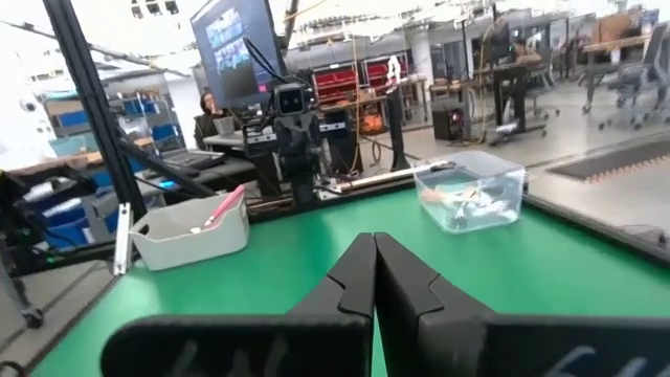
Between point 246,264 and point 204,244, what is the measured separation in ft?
0.323

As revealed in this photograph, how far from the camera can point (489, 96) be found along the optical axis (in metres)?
4.427

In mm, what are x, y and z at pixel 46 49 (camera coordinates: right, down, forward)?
(-2270, -1099, 2645)

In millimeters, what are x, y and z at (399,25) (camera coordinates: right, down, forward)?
(796, -2048, 4230)

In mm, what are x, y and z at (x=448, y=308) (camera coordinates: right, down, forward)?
(20, 21, 61)

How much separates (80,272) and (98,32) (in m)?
3.673

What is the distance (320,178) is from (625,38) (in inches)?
188.85

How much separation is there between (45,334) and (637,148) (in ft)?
15.134

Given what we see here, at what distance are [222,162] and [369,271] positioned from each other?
5.936 feet

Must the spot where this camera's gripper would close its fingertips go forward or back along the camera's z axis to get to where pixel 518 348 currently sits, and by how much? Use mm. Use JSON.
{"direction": "back", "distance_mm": 75}

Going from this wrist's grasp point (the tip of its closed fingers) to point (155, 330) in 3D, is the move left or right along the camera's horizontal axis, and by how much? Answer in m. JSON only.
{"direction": "left", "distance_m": 0.029}

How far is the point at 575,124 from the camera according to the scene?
167.17 inches

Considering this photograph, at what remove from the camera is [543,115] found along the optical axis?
171.82 inches

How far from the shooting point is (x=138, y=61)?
345.5 cm

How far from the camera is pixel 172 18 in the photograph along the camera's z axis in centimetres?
350.9

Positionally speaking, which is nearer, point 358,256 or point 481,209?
point 358,256

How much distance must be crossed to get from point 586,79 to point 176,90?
4.814 meters

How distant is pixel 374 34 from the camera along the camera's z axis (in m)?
4.181

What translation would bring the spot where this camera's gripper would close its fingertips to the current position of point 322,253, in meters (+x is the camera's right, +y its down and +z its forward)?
(-0.031, 0.083, 0.429)

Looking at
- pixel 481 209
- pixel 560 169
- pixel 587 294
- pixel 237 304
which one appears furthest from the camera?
pixel 560 169

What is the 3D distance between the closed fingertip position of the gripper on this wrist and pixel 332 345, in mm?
76

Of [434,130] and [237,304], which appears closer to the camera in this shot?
[237,304]

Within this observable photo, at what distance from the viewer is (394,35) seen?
4.252 meters

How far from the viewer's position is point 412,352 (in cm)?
6.4

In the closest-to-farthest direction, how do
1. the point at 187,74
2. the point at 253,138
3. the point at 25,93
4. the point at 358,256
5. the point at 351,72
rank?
the point at 358,256
the point at 253,138
the point at 25,93
the point at 187,74
the point at 351,72

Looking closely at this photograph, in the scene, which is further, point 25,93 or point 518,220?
point 25,93

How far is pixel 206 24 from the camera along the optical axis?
1.198m
